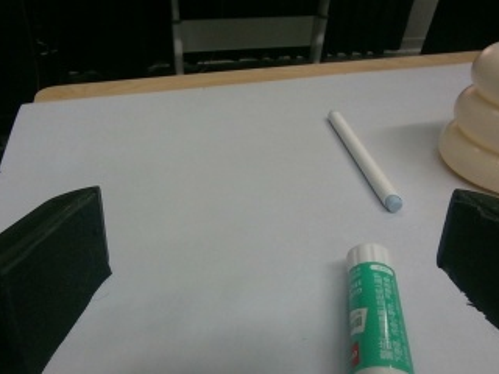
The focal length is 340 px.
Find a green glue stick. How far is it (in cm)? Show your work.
Position in the image: (379, 338)
Edges: (348, 309), (399, 308)
Size in pixels = √((399 − 348)² + (309 − 308)²) = 51 px
Actual size ≈ 2.3 cm
Distance from the camera = focal length × actual size / size in pixels = 340 × 2.3 / 51 = 15.3 cm
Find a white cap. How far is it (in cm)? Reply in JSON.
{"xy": [370, 253], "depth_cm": 18.4}
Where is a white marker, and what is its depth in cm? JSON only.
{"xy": [376, 178], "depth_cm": 26.3}
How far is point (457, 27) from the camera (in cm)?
120.5
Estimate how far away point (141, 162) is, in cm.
28.4
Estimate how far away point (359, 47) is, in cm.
235.0
